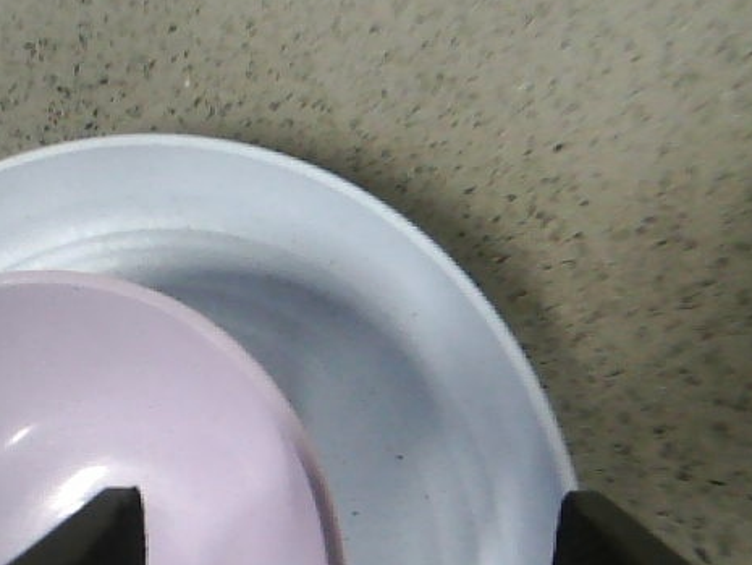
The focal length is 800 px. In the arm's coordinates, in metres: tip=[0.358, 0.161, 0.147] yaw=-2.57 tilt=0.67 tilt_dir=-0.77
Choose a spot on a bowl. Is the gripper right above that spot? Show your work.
Bowl: pixel (16, 394)
Going straight down, the gripper lands at: (402, 557)
Gap right in the image ~ -0.087 m
Gap up in the image ~ 0.036 m
Image right, in the arm's axes = (cos(yaw), sin(yaw)) = (cos(-2.57), sin(-2.57)) = (-0.841, -0.541)
Image up, in the arm's axes = (-sin(yaw), cos(yaw)) = (0.541, -0.841)
Move = gap right * image right + gap up * image up = -0.087 * (-0.841, -0.541) + 0.036 * (0.541, -0.841) = (0.093, 0.017) m
Target = tip + move = (0.358, 0.161) + (0.093, 0.017) = (0.451, 0.178) m
Distance to move = sqrt(0.093**2 + 0.017**2) = 0.095 m
Lined up (within 0.02 m)? 0.095 >= 0.02, so no
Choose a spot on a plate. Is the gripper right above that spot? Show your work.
Plate: pixel (414, 394)
Going straight down, the gripper lands at: (402, 557)
Gap right in the image ~ 0.004 m
Gap up in the image ~ 0.036 m
Image right, in the arm's axes = (cos(yaw), sin(yaw)) = (cos(-2.57), sin(-2.57)) = (-0.841, -0.541)
Image up, in the arm's axes = (-sin(yaw), cos(yaw)) = (0.541, -0.841)
Move = gap right * image right + gap up * image up = 0.004 * (-0.841, -0.541) + 0.036 * (0.541, -0.841) = (0.016, -0.032) m
Target = tip + move = (0.358, 0.161) + (0.016, -0.032) = (0.374, 0.129) m
Distance to move = sqrt(0.016**2 + (-0.032)**2) = 0.036 m
Lined up (within 0.02 m)? 0.036 >= 0.02, so no
